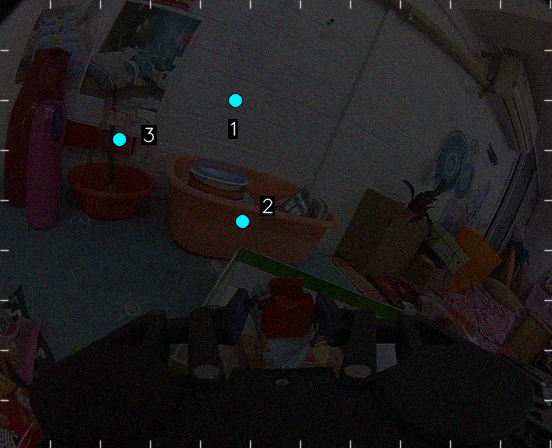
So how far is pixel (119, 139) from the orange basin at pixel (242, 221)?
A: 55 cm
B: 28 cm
B
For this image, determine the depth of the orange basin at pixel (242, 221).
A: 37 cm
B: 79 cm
A
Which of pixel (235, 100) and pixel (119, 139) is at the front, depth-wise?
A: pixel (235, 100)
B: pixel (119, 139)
B
